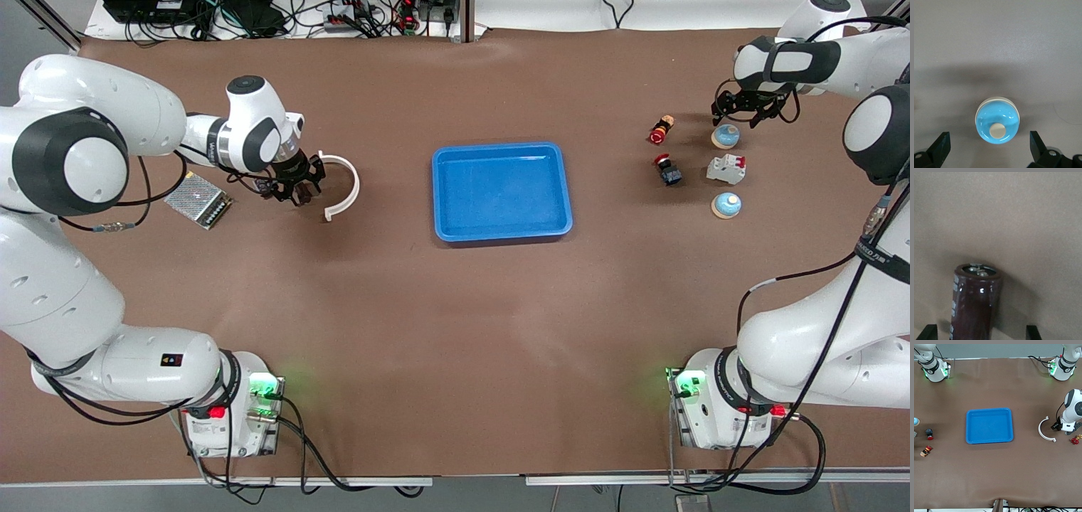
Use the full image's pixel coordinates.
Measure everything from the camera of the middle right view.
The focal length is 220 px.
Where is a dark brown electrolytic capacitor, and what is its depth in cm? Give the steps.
Position in the image: (975, 314)
Opposite edges: (951, 314), (994, 317)
Span in pixels = √((994 − 951)² + (317 − 314)²) = 43 px
True span ≈ 2.7 cm
Distance = focal length × true span ÷ span in pixels = 220 × 2.7 ÷ 43 = 13.8 cm
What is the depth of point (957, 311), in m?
0.13
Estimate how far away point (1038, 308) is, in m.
0.16
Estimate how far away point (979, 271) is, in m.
0.14
